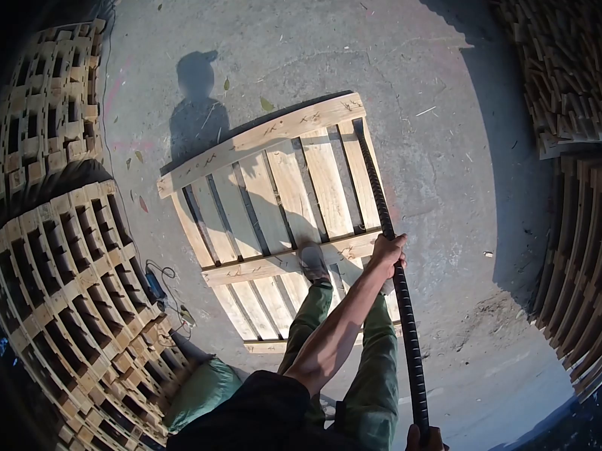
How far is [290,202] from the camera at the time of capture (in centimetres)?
96.6

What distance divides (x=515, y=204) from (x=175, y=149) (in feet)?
5.733

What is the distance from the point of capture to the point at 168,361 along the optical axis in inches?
56.55

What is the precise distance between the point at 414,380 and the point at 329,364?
0.154 m

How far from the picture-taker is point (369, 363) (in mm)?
534

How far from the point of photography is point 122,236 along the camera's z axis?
4.210 feet

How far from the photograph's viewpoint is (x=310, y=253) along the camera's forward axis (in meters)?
0.931

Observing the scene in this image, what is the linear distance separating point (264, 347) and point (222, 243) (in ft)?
2.399

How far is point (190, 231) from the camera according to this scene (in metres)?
1.146

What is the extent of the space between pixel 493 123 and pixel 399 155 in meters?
0.502

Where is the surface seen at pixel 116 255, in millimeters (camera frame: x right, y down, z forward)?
(-1277, 197, 1199)

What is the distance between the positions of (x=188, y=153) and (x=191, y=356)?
1.547 m

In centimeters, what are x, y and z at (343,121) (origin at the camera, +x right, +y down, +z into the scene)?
(15.3, -39.7, 80.5)

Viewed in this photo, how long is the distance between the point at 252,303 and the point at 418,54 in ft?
4.797

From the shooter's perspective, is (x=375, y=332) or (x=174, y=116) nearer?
(x=375, y=332)

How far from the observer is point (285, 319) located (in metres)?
1.196

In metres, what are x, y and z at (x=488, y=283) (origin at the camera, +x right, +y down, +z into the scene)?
(1.036, 0.331, 0.946)

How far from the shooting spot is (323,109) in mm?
783

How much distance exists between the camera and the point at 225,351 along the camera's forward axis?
1.503m

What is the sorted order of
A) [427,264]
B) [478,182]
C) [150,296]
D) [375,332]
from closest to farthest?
[375,332] < [478,182] < [427,264] < [150,296]

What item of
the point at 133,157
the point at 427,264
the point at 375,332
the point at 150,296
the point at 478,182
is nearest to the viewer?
the point at 375,332

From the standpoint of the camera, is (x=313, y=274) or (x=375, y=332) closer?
(x=375, y=332)

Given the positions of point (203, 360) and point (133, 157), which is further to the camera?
point (203, 360)
